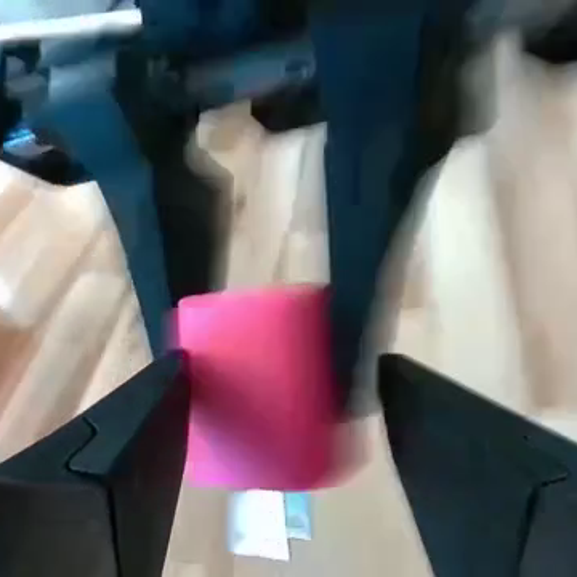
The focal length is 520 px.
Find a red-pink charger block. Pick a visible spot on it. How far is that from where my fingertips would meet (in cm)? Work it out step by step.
Where the fingertips would meet: pixel (285, 383), depth ≈ 11.0 cm
Red-pink charger block: pixel (254, 335), depth ≈ 10.3 cm
Ahead = object depth - fingertip depth = 10.3 - 11.0 = -0.7 cm
Right of the fingertips ≈ -0.7 cm
Down from the fingertips ≈ -1.0 cm
Distance = √(ahead² + right² + down²) = √((-0.7)² + (-0.7)² + (-1.0)²) = 1.4 cm
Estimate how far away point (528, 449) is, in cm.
6.5
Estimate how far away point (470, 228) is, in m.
0.342
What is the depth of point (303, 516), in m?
0.227
